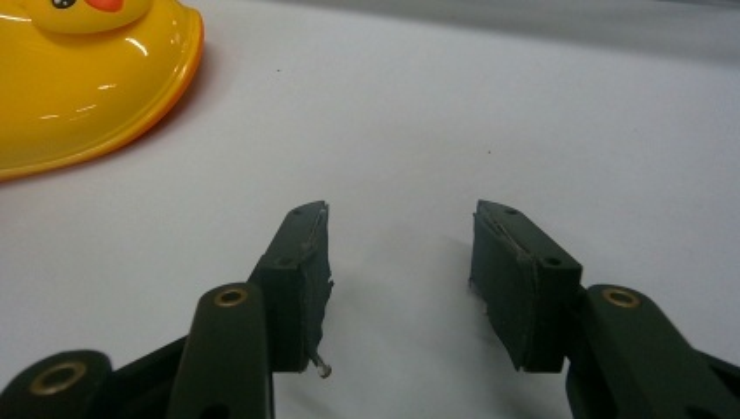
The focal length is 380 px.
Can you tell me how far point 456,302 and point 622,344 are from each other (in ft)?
0.193

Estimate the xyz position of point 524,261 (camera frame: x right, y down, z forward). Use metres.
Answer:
(0.028, 0.010, 0.069)

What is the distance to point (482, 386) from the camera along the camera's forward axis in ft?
0.324

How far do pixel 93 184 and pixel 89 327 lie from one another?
6.7 centimetres

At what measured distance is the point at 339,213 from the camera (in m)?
0.134

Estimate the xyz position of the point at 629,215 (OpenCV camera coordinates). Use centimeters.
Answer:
(8.1, 0.2, 11.7)

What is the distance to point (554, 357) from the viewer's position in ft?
0.230

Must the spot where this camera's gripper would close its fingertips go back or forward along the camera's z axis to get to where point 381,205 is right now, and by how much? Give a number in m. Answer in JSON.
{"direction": "forward", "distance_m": 0.021}

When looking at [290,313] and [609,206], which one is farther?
[609,206]

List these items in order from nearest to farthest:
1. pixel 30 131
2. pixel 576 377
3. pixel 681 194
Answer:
1. pixel 576 377
2. pixel 681 194
3. pixel 30 131

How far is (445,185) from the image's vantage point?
0.133 m

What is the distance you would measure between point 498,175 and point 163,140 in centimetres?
14.4

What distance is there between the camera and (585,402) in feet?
0.208

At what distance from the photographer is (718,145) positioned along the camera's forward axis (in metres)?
0.125

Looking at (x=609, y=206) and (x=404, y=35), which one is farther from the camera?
(x=404, y=35)

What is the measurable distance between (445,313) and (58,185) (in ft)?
0.568

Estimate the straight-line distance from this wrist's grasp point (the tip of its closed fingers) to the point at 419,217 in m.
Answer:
0.018

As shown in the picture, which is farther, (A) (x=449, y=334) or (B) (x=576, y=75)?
(B) (x=576, y=75)

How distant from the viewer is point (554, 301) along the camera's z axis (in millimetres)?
67

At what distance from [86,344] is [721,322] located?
18.6 centimetres

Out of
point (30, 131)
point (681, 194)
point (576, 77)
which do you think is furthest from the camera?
point (30, 131)

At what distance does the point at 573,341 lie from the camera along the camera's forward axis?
0.220 feet

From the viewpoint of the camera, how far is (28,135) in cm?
17.7

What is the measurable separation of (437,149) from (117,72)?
16.1 centimetres

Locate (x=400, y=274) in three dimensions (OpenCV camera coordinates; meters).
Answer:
(0.010, 0.021, 0.118)

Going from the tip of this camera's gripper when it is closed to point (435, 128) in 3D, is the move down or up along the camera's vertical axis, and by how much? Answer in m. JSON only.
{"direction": "up", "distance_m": 0.038}

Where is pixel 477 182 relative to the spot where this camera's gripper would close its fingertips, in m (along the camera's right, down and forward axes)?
(0.029, -0.016, 0.020)
